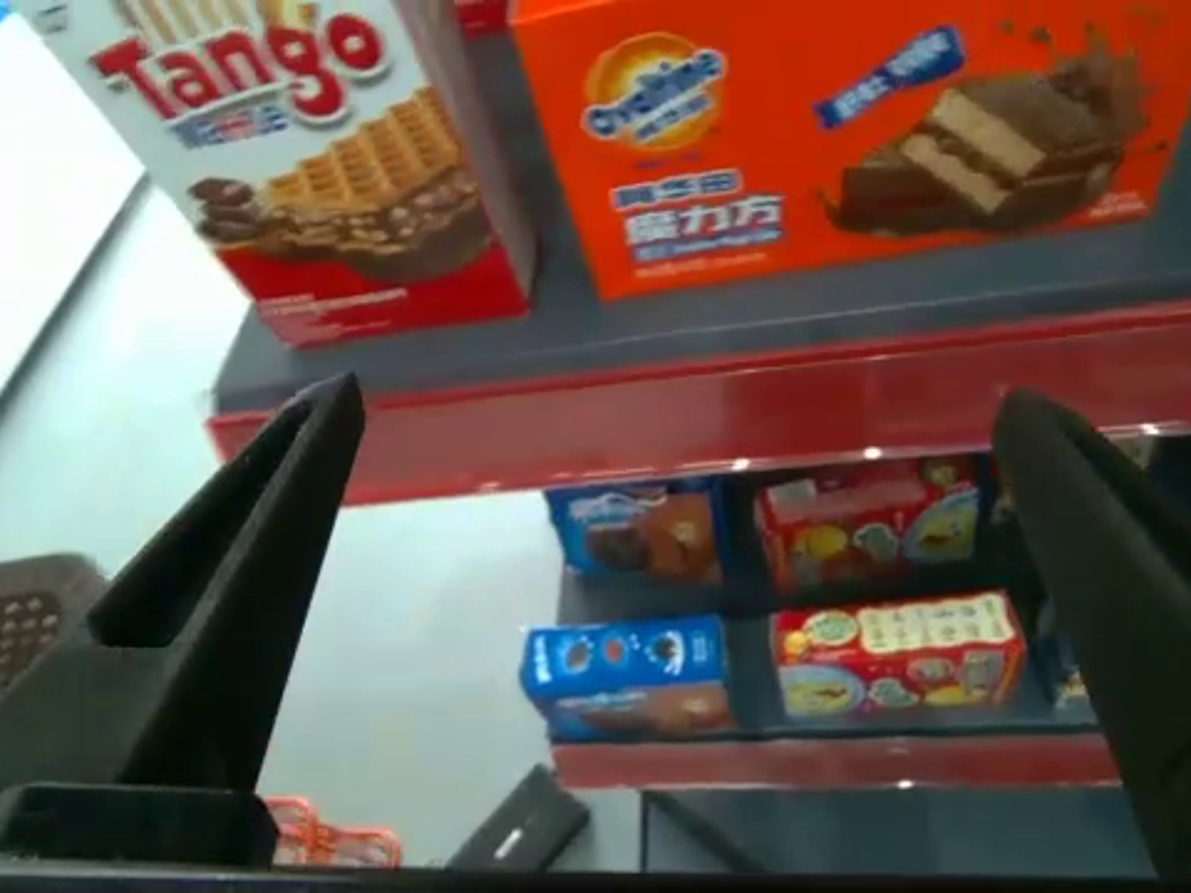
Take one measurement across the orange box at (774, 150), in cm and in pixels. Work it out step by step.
Real size ≈ 16.6 cm
Endpoints: (552, 150), (1172, 150)
Size in pixels = 1172 - 552 = 620 px
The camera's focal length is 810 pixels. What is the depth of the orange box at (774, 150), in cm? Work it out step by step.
Depth = focal length · real size / size in pixels = 810 · 16.6 / 620 = 21.7 cm
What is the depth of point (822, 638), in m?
0.50
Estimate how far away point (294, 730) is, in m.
1.20
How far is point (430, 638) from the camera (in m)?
1.24
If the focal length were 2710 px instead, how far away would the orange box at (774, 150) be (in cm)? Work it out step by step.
Depth = focal length · real size / size in pixels = 2710 · 16.6 / 620 = 72.6 cm
